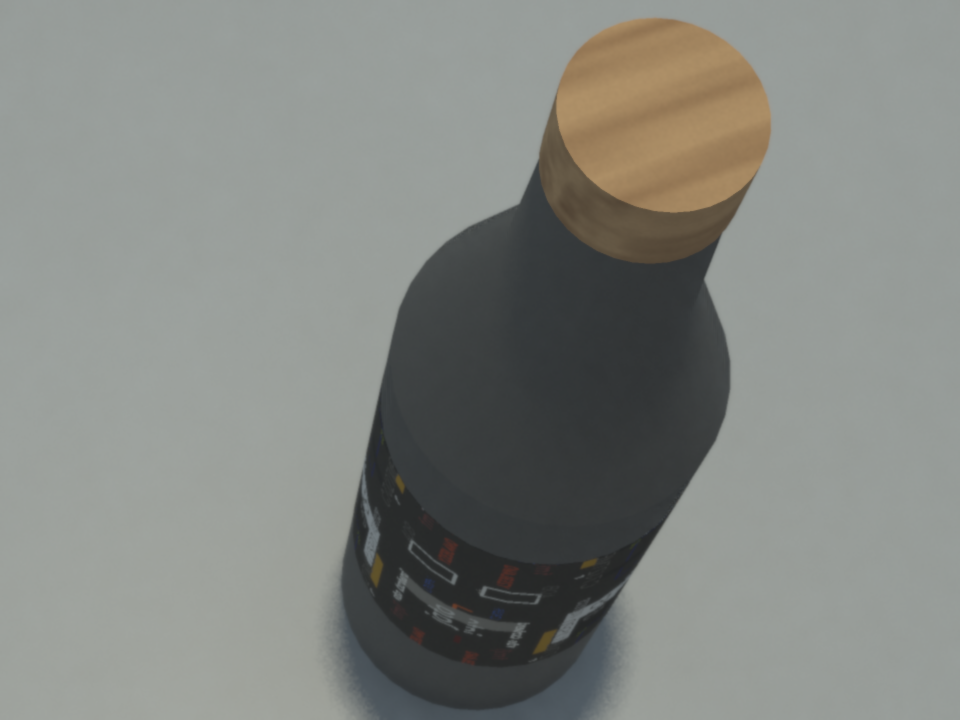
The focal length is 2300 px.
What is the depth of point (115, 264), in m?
0.548
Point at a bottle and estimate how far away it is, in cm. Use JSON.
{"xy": [556, 377], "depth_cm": 36.3}
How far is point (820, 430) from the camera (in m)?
0.553
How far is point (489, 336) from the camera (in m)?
0.368
